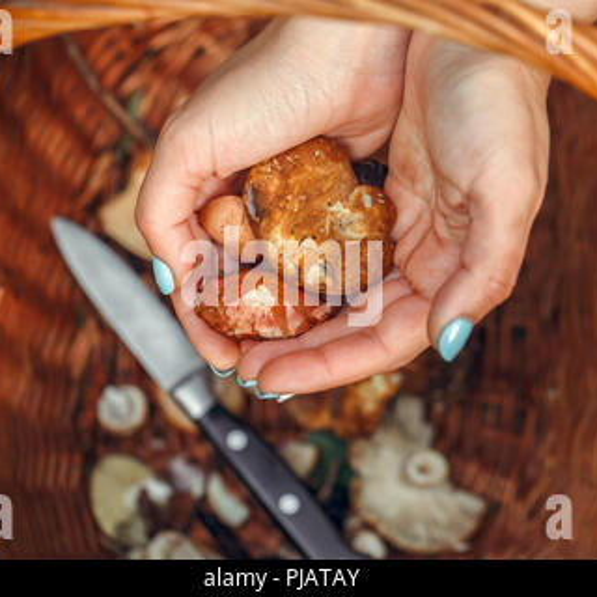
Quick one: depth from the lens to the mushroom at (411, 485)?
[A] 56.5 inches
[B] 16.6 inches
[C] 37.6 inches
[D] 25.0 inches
[B] 16.6 inches
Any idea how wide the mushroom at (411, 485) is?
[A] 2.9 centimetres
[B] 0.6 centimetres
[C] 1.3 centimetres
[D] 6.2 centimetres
[D] 6.2 centimetres
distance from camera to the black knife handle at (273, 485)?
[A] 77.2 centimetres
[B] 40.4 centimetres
[B] 40.4 centimetres
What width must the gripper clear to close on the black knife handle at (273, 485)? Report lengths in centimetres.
1.9 centimetres
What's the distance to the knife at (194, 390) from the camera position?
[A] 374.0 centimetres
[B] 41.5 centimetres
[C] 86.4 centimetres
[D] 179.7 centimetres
[B] 41.5 centimetres
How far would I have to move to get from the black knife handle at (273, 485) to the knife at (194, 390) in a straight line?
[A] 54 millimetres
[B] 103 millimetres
[A] 54 millimetres
